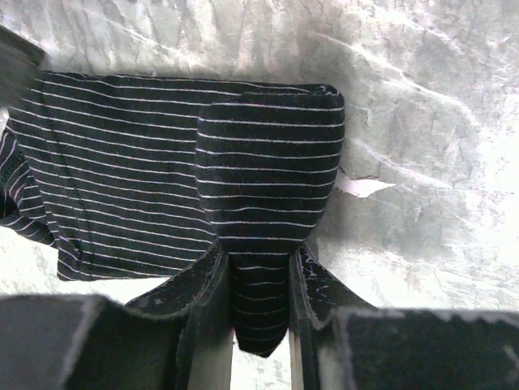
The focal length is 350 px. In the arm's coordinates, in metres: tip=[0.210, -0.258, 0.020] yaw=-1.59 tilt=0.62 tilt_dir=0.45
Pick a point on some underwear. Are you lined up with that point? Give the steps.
Underwear: pixel (182, 178)
Going straight down, the gripper lands at: (276, 226)
Error right in the image ~ -0.037 m
Error up in the image ~ 0.024 m
Image right, in the arm's axes = (cos(yaw), sin(yaw)) = (cos(-1.59), sin(-1.59)) = (-0.019, -1.000)
Image up, in the arm's axes = (-sin(yaw), cos(yaw)) = (1.000, -0.019)
Move = error right * image right + error up * image up = -0.037 * (-0.019, -1.000) + 0.024 * (1.000, -0.019) = (0.025, 0.037) m
Goal = tip + move = (0.210, -0.258) + (0.025, 0.037) = (0.235, -0.221) m
Length of the move = sqrt(0.025**2 + 0.037**2) = 0.045 m
Lined up (within 0.02 m)? 0.045 >= 0.02, so no
